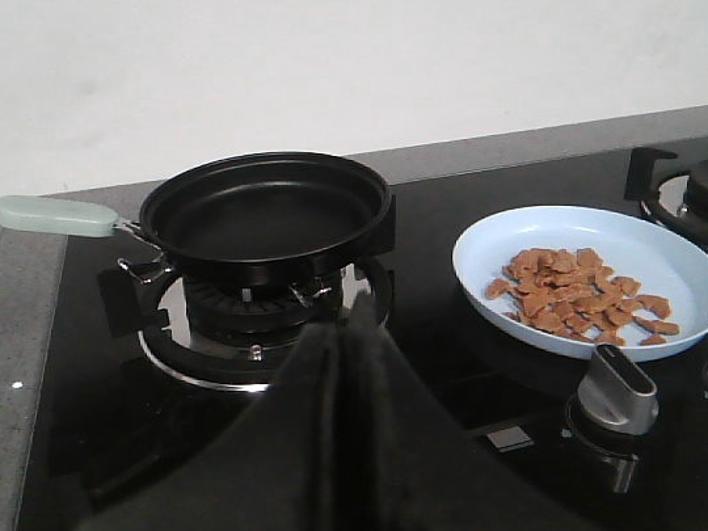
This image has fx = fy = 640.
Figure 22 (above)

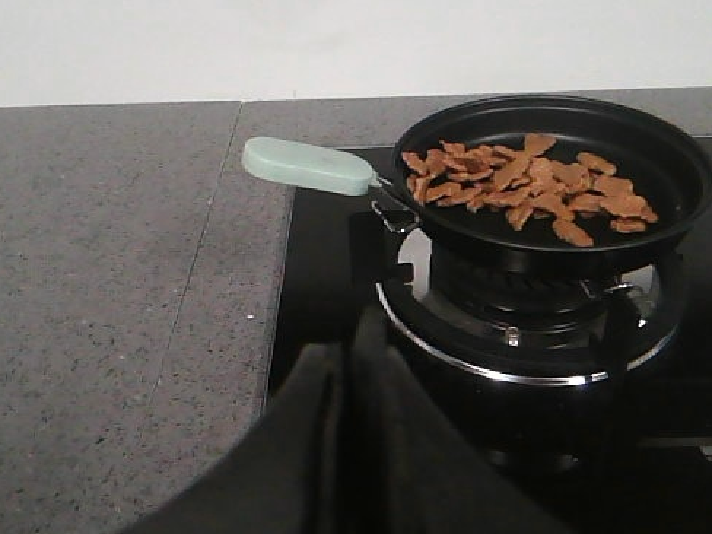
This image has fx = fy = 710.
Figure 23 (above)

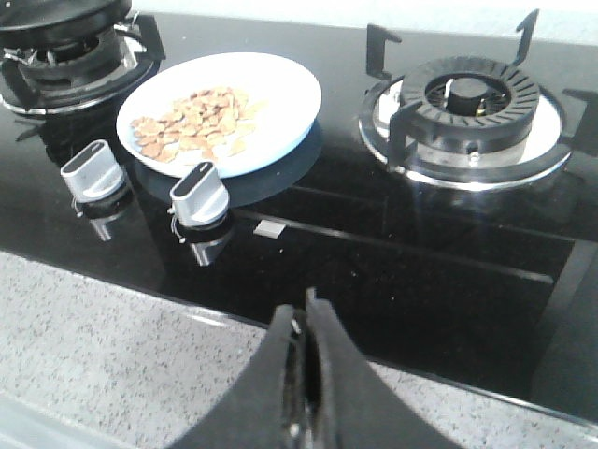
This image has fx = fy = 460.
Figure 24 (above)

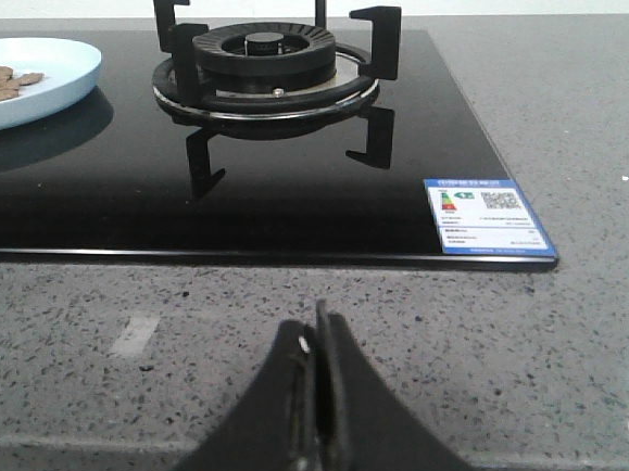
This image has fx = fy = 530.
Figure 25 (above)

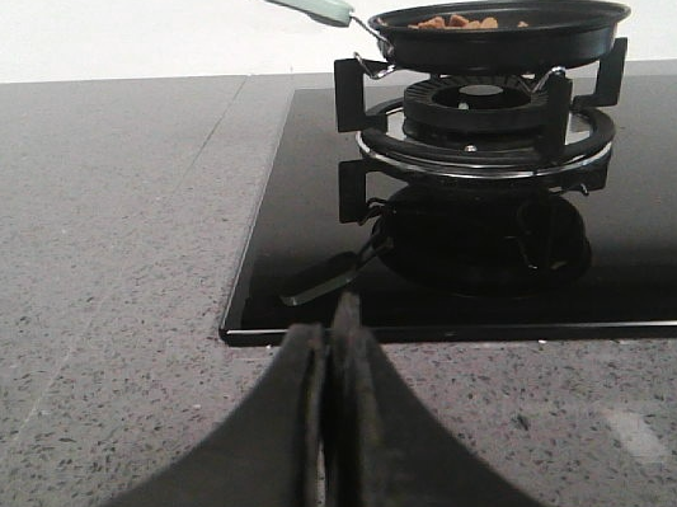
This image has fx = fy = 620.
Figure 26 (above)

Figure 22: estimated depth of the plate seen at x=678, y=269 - 19 in
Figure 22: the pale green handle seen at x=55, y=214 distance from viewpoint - 14 in
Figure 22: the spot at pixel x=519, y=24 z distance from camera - 28 in
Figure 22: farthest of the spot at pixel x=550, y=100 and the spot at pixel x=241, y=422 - The spot at pixel x=550, y=100
